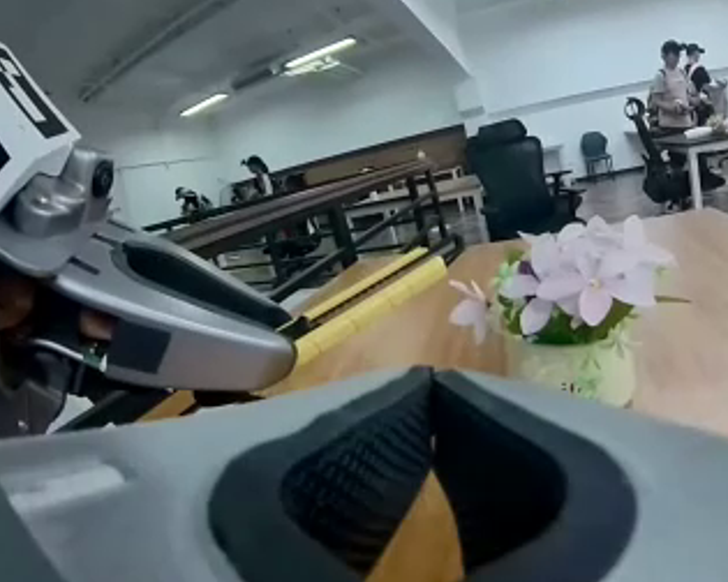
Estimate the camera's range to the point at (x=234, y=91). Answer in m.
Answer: 5.094 m or so.
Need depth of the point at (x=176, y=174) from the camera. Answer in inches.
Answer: The depth is 228.2 in.
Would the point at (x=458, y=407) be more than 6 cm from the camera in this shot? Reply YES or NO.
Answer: YES
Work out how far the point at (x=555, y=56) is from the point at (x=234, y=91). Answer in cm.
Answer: The distance is about 524.2 cm.
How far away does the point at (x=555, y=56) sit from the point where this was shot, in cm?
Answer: I'd say 385.0 cm.
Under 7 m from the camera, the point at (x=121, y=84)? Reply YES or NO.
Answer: YES
